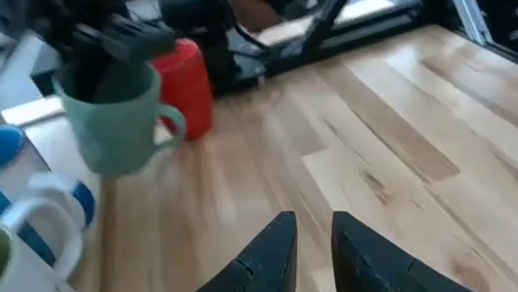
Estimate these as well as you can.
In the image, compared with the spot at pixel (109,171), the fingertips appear lower.
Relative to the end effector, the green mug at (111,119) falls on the left.
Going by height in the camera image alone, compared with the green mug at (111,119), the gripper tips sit lower.
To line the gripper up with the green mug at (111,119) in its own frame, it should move 6 inches to the left and 1 inch down.
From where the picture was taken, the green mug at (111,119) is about 13 inches away.
